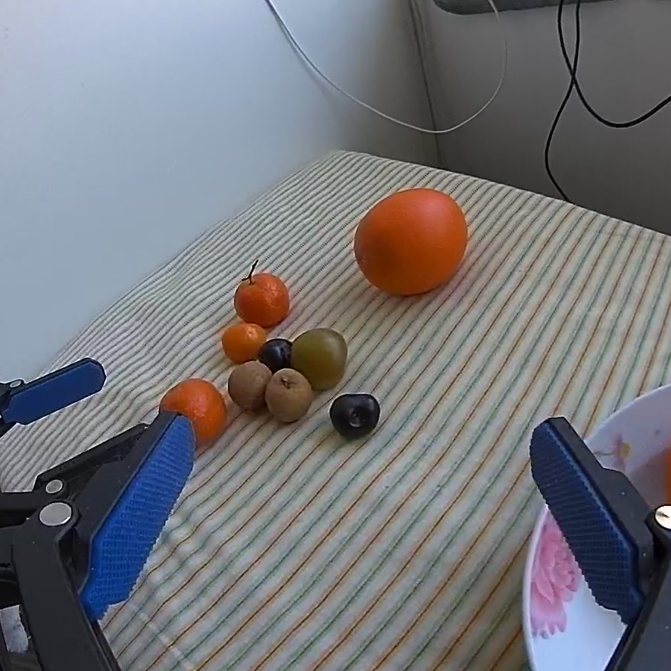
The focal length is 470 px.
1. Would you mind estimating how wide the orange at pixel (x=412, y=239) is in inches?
I'd say 2.7 inches.
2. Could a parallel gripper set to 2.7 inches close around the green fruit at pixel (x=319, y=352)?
yes
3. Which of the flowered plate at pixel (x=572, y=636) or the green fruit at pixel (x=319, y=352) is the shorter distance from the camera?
It looks like the flowered plate is nearer.
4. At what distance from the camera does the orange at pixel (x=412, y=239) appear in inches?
Its depth is about 10.6 inches.
